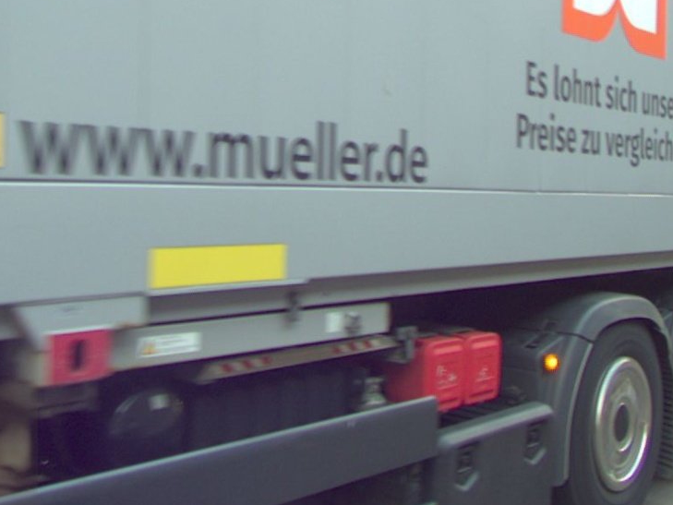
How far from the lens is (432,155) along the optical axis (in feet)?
10.5

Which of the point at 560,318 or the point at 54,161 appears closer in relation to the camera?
the point at 54,161

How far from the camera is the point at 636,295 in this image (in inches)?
183

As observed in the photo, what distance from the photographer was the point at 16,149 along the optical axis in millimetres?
1885

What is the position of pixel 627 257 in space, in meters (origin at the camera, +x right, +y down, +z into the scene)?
(1.28, 0.01, 4.54)

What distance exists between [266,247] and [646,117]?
2.58m

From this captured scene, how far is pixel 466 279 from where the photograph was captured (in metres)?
3.47

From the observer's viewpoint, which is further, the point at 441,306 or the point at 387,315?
the point at 441,306

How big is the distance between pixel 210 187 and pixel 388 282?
91 cm

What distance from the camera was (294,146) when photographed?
260 cm

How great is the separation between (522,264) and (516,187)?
339 mm

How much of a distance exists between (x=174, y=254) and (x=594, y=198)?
2.34 metres

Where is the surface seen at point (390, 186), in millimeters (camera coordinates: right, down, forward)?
(164, -203, 3011)

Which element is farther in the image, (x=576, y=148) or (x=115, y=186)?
(x=576, y=148)

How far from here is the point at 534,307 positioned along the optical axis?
4.39 meters

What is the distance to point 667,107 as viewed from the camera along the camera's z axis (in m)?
4.65

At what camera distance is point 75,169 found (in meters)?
2.02

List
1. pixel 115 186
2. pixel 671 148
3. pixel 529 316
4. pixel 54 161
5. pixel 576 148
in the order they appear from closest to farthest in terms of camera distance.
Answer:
pixel 54 161
pixel 115 186
pixel 576 148
pixel 529 316
pixel 671 148

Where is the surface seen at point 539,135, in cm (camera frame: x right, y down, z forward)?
(75, -44, 372)

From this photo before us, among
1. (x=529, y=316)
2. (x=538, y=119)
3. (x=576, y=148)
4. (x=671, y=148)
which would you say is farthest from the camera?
(x=671, y=148)

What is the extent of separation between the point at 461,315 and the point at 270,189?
2175 millimetres

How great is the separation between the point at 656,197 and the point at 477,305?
0.93m

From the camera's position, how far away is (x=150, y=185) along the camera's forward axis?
88.5 inches
